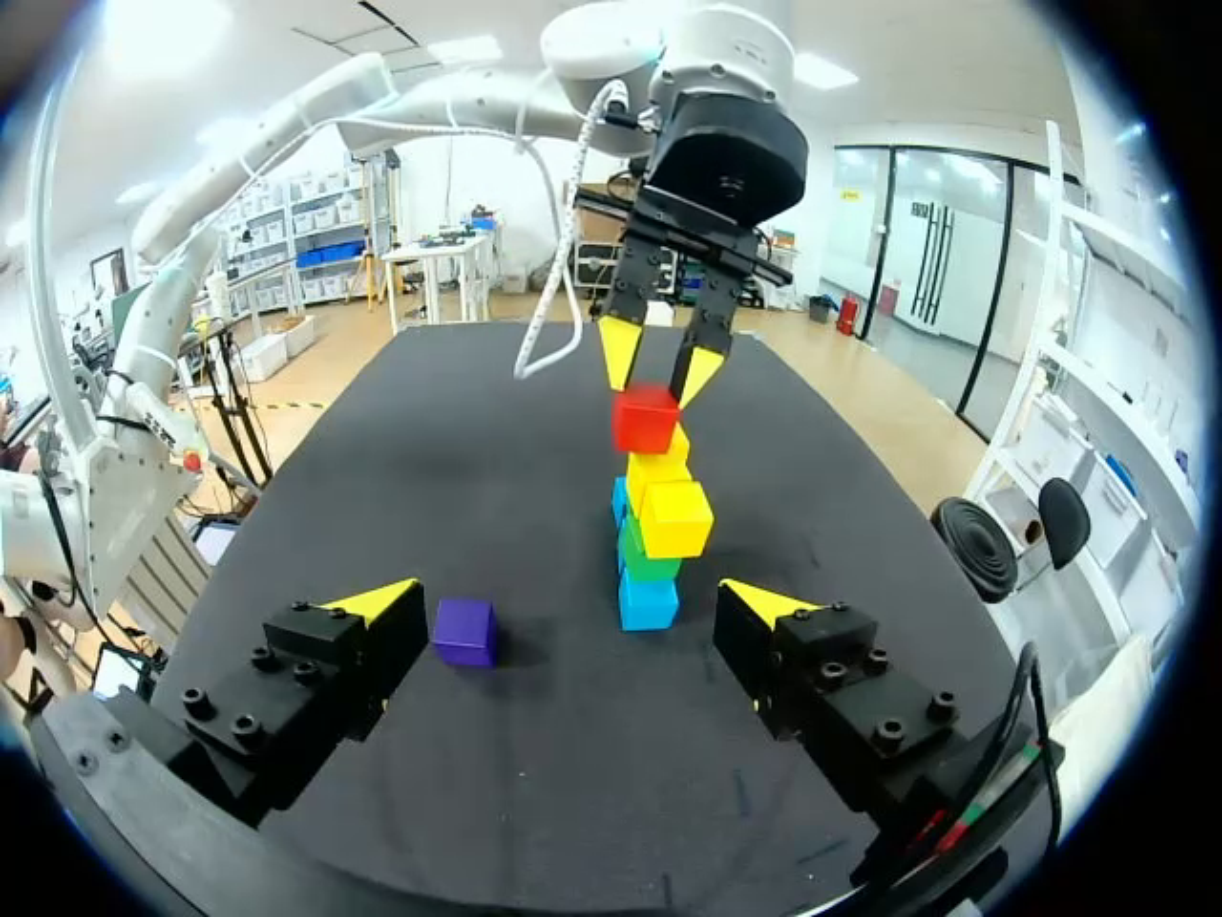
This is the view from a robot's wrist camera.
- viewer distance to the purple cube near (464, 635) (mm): 191
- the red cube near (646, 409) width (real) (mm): 34
